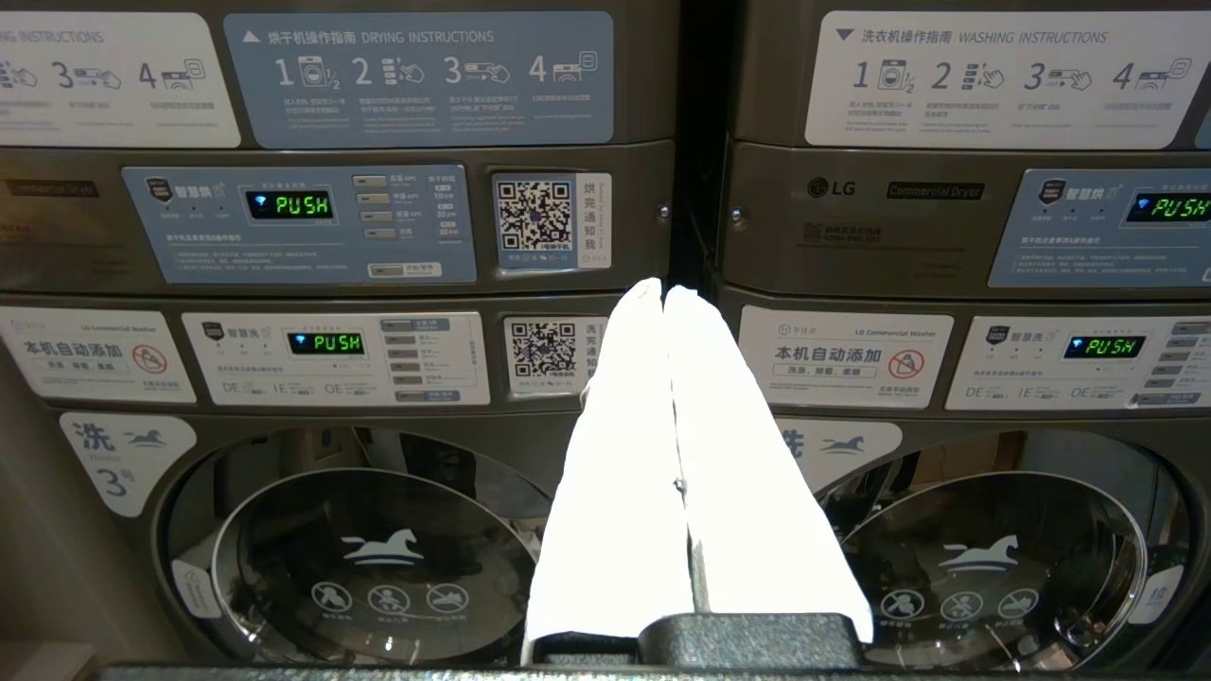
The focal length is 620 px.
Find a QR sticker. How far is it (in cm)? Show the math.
Pixel: (532, 200)
Opposite edges: (500, 216), (571, 216)
Size in pixels = 571 - 500 = 71 px
True size ~ 6.2 cm
Depth = focal length * true size / size in pixels = 620 * 6.2 / 71 = 54.1 cm
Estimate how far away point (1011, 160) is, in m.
0.49
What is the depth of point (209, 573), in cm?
80.1
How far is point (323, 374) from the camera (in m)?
0.61
